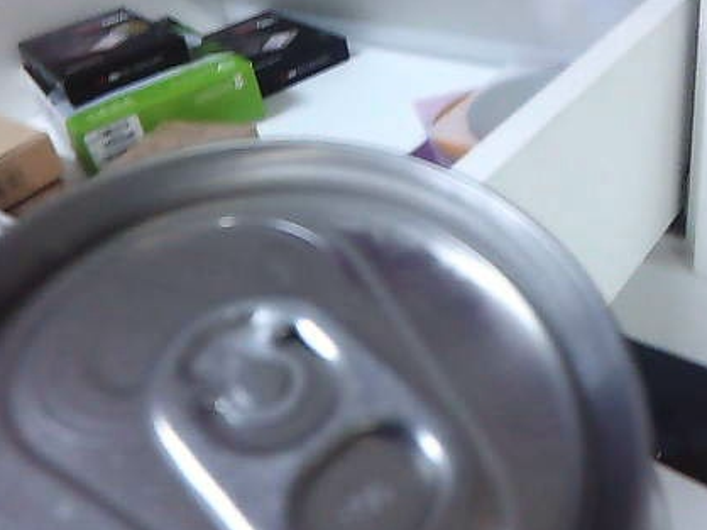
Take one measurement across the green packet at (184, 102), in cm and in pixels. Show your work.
Real size ≈ 14.2 cm
Opposite edges: (70, 140), (255, 80)
Apparent size = √((255 − 70)² + (140 − 80)²) = 194 px
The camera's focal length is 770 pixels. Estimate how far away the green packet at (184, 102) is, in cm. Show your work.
Distance from the camera = focal length × real size ÷ apparent size = 770 × 14.2 ÷ 194 = 56.4 cm
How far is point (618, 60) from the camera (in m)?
0.359
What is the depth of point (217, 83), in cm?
58.1
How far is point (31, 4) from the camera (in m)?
0.662
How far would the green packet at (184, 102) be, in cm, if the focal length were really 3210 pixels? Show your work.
Distance from the camera = focal length × real size ÷ apparent size = 3210 × 14.2 ÷ 194 = 235.0 cm
